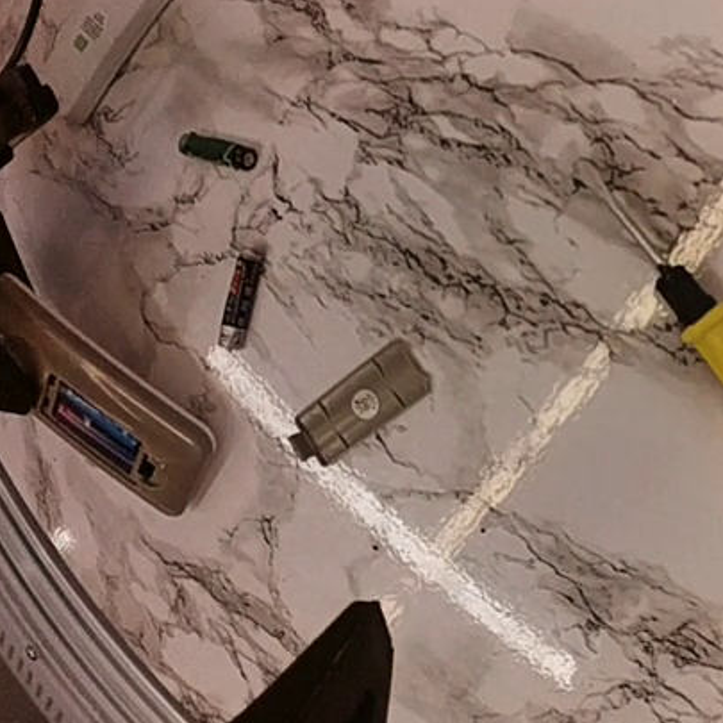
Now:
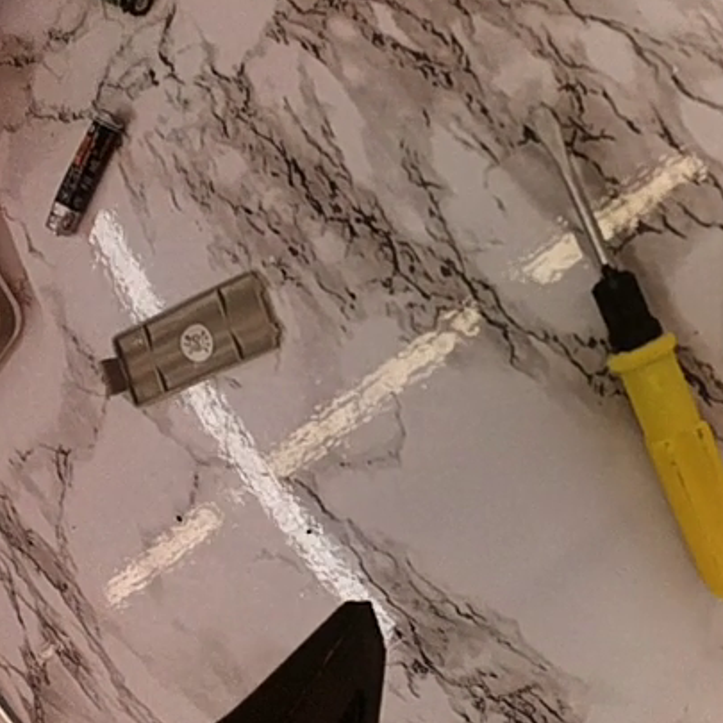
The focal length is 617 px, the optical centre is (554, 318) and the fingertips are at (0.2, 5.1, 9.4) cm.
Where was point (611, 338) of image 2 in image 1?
[680, 319]
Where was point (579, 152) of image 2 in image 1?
[620, 186]
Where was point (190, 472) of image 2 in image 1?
[378, 507]
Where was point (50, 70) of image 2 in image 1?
[185, 227]
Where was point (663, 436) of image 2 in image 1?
out of view
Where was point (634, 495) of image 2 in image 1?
out of view
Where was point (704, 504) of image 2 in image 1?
out of view
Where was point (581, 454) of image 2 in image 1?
[681, 416]
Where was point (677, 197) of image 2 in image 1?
[702, 198]
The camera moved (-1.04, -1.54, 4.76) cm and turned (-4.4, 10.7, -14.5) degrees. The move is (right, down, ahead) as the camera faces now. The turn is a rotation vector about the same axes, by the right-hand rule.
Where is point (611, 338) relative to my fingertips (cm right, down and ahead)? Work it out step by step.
Same point in image 1: (680, 319)
Lens distortion: small
Corrected for the turn = (680, 319) rotated by (4.4, -10.7, 14.5) degrees = (566, 289)
Disparity in y = 289 − 338 = -49 px
Pixels from centre = 289 − 318 = -29 px
Depth = (focal length × move down − pixels from centre × move ahead) / disparity = (617 × (-1.54) − (-29) × 4.76) / (-49) = (-950.18 − (-138.04)) / (-49) = -812.14 / (-49) = 16.6 cm
Right of the camera = (x − centre x) × depth / focal length = (611 − 554) × 16.6 / 617 = 1.5 cm
Down from the camera = (y − centre y) × depth / focal length = (338 − 318) × 16.6 / 617 = 0.5 cm
From the fingertips = (right, down, depth) − fingertips = (1.5, 0.5, 16.6) − (0.2, 5.1, 9.4) = (1.3, -4.6, 7.2) cm
Between the fingers? no
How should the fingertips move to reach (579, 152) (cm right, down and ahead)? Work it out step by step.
Same point in image 1: (620, 186)
Lens distortion: small
Corrected for the turn = (620, 186) rotated by (4.4, -10.7, 14.5) degrees = (543, 144)
Disparity in x = 543 − 579 = -36 px
Pixels from centre = 543 − 554 = -11 px
Depth = (focal length × move right − pixels from centre × move ahead) / disparity = (617 × (-1.04) − (-11) × 4.76) / (-36) = (-641.68 − (-52.36)) / (-36) = -589.32 / (-36) = 16.4 cm
Right of the camera = (x − centre x) × depth / focal length = (579 − 554) × 16.4 / 617 = 0.7 cm
Down from the camera = (y − centre y) × depth / focal length = (152 − 318) × 16.4 / 617 = -4.4 cm
From the fingertips = (right, down, depth) − fingertips = (0.7, -4.4, 16.4) − (0.2, 5.1, 9.4) = (0.5, -9.5, 7.0) cm
Between the fingers? no
